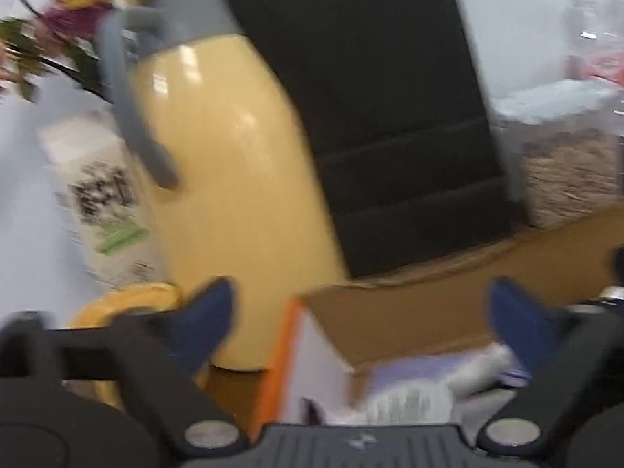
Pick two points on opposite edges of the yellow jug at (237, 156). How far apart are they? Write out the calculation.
True size ≈ 13.3 cm
Opposite edges: (140, 189), (303, 135)
Size in pixels = √((303 - 140)² + (189 - 135)²) = 172 px
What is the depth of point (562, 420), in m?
0.06
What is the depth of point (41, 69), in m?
0.44
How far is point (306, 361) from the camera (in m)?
0.27
